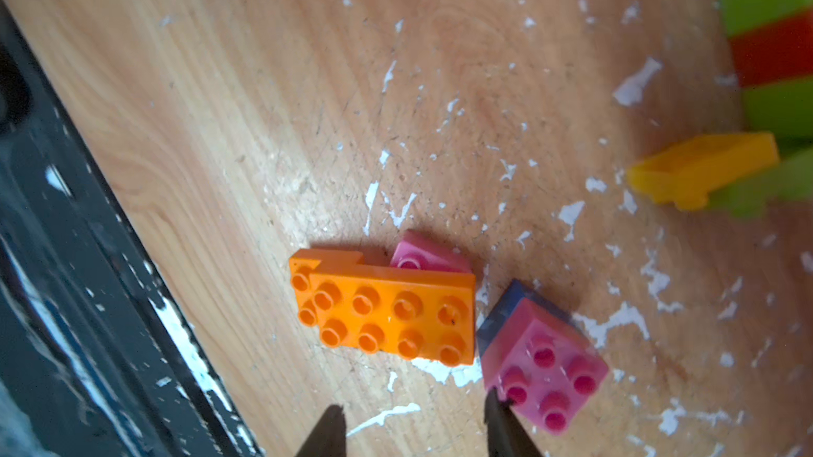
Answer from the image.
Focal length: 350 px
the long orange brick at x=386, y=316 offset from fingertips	left 0.012 meters; up 0.001 meters; forward 0.039 meters
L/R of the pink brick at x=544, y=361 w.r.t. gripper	right
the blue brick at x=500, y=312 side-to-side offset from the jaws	right 0.034 meters
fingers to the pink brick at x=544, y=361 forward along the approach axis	0.025 meters
